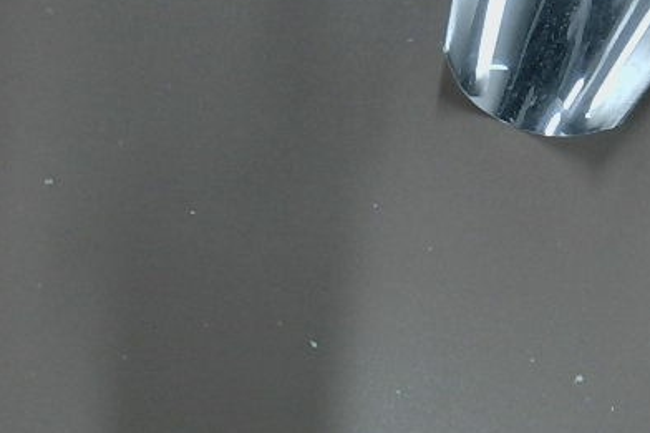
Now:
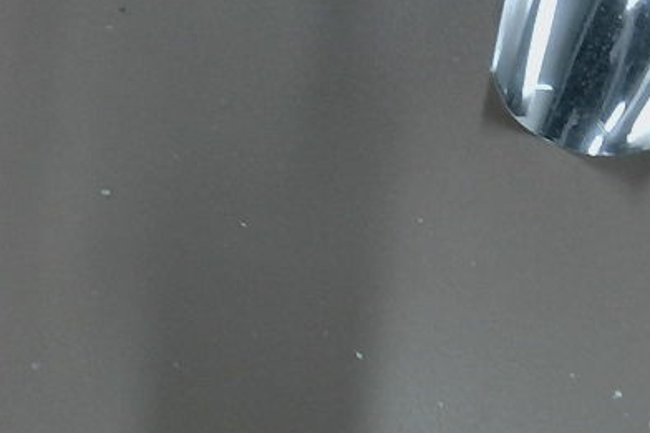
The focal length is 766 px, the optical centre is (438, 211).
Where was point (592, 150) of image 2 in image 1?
[550, 129]
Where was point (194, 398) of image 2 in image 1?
[146, 391]
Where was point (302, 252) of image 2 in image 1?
[255, 240]
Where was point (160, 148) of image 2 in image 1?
[105, 134]
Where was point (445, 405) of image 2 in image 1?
[403, 394]
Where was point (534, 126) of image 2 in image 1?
[490, 108]
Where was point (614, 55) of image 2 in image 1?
[571, 34]
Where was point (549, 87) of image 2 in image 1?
[504, 67]
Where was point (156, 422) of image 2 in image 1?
[107, 416]
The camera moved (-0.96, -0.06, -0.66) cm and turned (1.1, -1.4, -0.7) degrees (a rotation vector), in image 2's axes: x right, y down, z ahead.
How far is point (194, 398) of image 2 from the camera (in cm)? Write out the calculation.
Match in image 1: (146, 391)
Lens distortion: small
Without the rotation = (146, 391) rotated by (-1.1, 1.4, 0.7) degrees = (164, 401)
Disparity in x = 164 - 194 = -30 px
Pixels from centre = 164 - 438 = -274 px
Depth = (focal length · move right - pixels from centre · move ahead) / disparity = (766 · (-0.96) - (-274) · (-0.66)) / (-30) = (-735.36 - 180.84) / (-30) = -916.2 / (-30) = 30.5 cm
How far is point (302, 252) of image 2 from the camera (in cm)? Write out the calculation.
Match in image 1: (255, 240)
Lens distortion: small
Without the rotation = (255, 240) rotated by (-1.1, 1.4, 0.7) degrees = (274, 252)
Disparity in x = 274 - 302 = -28 px
Pixels from centre = 274 - 438 = -164 px
Depth = (focal length · move right - pixels from centre · move ahead) / disparity = (766 · (-0.96) - (-164) · (-0.66)) / (-28) = (-735.36 - 108.24) / (-28) = -843.6 / (-28) = 30.1 cm
